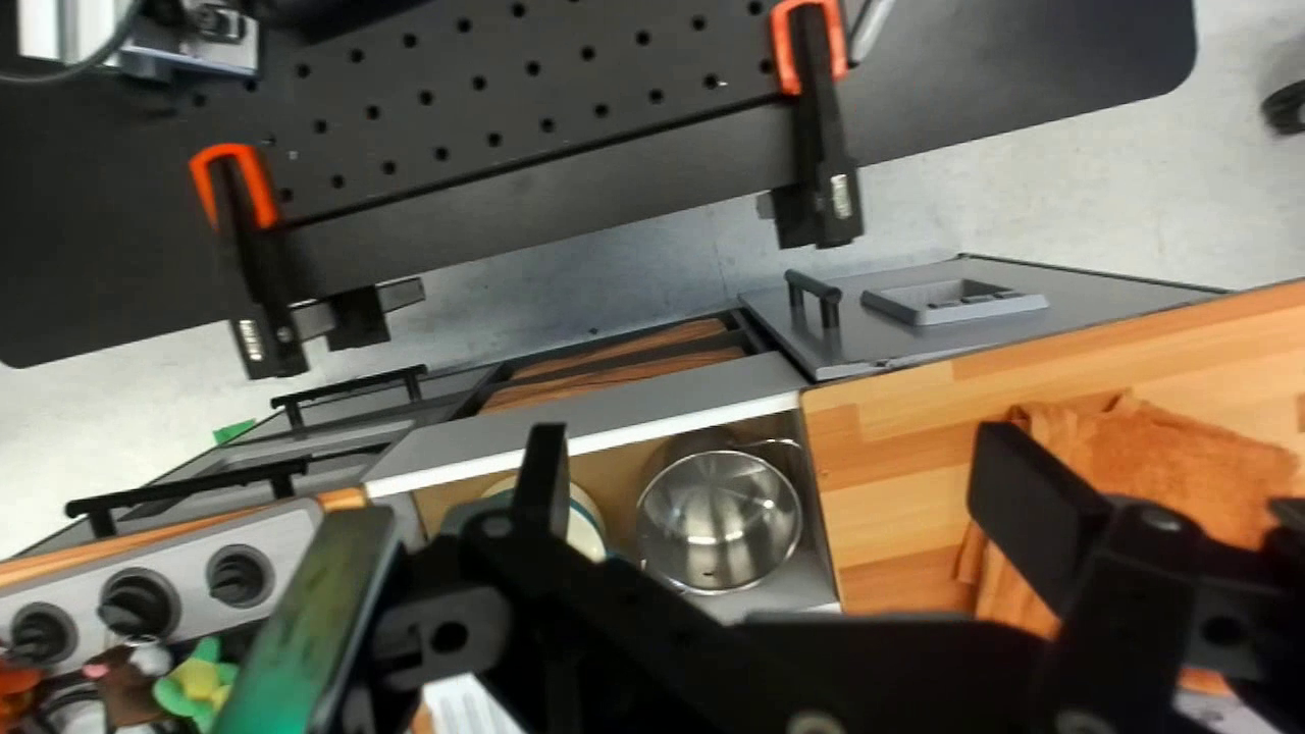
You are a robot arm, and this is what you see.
the steel pot span across: 13.2 cm
the steel pot located at (718, 520) → the black table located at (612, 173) length: 34.2 cm
the black table observed depth: 37.4 cm
